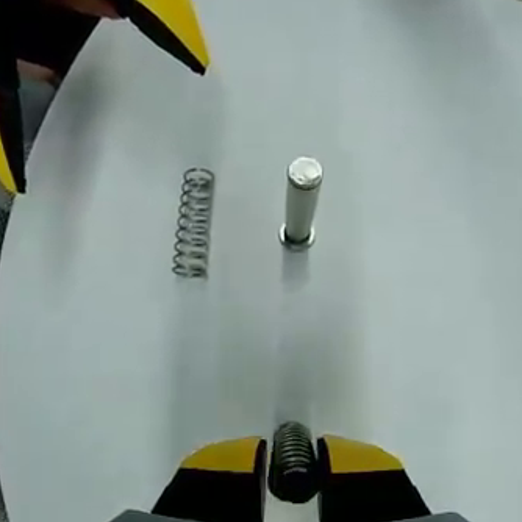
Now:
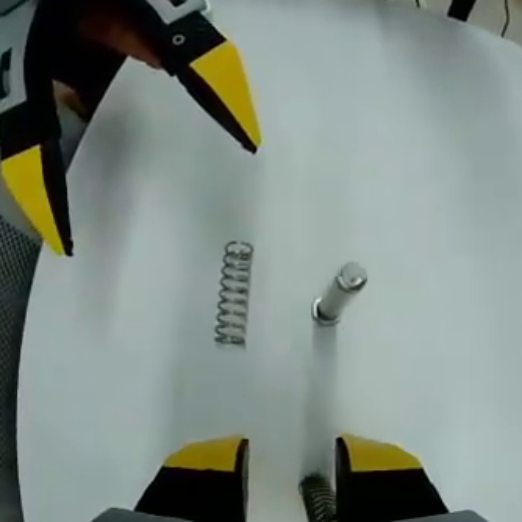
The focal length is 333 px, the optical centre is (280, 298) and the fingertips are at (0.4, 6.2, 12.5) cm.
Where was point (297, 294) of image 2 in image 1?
[262, 220]
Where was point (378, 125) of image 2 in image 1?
[350, 60]
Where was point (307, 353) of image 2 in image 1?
[275, 284]
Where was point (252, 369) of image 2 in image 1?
[216, 305]
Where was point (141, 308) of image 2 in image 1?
[102, 250]
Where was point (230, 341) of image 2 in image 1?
[190, 273]
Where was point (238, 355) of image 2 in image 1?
[200, 289]
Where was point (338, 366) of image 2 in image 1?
[311, 297]
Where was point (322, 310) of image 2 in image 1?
[289, 232]
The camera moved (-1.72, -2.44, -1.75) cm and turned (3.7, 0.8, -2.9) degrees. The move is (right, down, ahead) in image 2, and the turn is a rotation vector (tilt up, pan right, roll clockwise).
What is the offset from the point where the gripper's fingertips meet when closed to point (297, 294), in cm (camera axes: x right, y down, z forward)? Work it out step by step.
Match in image 1: (262, 220)
Lens distortion: small
With the camera's turn undone = (262, 220) rotated by (-3.7, -0.8, 2.9) degrees = (261, 241)
Parallax in y = 241 - 294 = -53 px
Pixels from centre = 241 - 298 = -57 px
Depth = (focal length · move down - pixels from centre · move ahead) / parallax = (333 · (-2.44) - (-57) · (-1.75)) / (-53) = (-812.52 - 99.75) / (-53) = -912.27 / (-53) = 17.2 cm
Right of the camera = (x - centre x) · depth / focal length = (297 - 280) · 17.2 / 333 = 0.9 cm
Down from the camera = (y - centre y) · depth / focal length = (294 - 298) · 17.2 / 333 = -0.2 cm
From the fingertips = (right, down, depth) - fingertips = (0.9, -0.2, 17.2) - (0.4, 6.2, 12.5) = (0.5, -6.4, 4.7) cm
Between the fingers? no
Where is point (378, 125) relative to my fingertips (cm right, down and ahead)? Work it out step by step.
Match in image 1: (350, 60)
Lens distortion: too large to triangulate
Estimated depth ≈ 21.1 cm
Right of the camera ≈ 7.2 cm
Down from the camera ≈ -12.5 cm
From the fingertips = (right, down, depth) - fingertips = (7.2, -12.5, 21.1) - (0.4, 6.2, 12.5) = (6.8, -18.7, 8.6) cm
Between the fingers? no
